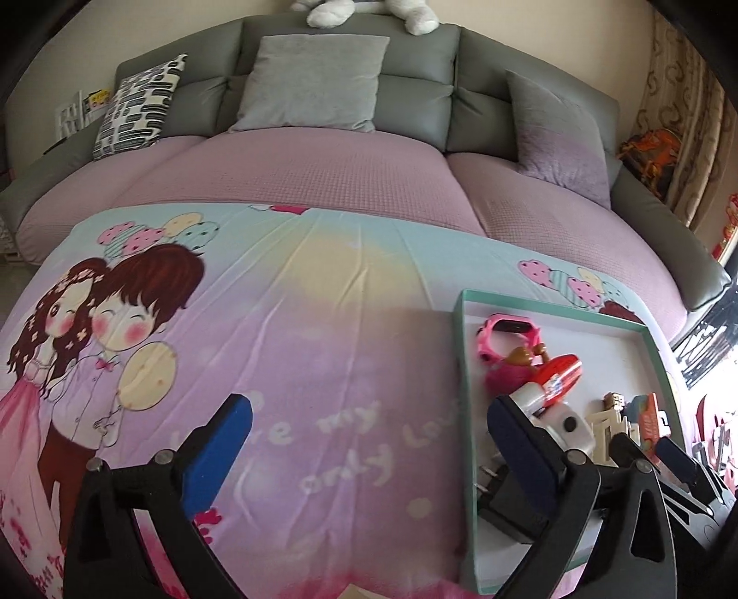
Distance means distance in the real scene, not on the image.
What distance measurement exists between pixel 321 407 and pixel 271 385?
39 mm

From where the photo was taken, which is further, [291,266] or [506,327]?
[291,266]

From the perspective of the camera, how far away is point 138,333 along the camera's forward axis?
0.20 m

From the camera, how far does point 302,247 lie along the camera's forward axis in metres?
0.28

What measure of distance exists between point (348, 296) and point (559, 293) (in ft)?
0.84

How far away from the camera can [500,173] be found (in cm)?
59.6

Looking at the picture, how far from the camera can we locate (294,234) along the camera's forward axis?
0.30 meters

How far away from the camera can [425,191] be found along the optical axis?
0.44 meters

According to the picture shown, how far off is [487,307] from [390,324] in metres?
0.09

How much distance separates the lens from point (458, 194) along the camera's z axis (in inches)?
18.73

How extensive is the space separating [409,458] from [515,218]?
45.5cm

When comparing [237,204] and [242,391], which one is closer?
[242,391]

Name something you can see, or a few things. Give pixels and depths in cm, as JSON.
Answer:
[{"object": "tray", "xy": [466, 369], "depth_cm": 18.2}]

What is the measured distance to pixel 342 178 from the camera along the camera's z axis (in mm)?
424

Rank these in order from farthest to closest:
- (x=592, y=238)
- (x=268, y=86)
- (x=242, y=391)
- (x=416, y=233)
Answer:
1. (x=268, y=86)
2. (x=592, y=238)
3. (x=416, y=233)
4. (x=242, y=391)

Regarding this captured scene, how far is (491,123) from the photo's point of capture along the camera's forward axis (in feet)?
2.20

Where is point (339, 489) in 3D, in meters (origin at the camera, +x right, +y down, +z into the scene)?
(-0.018, 0.106, 0.152)

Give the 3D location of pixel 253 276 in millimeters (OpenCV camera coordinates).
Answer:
(-108, -39, 251)
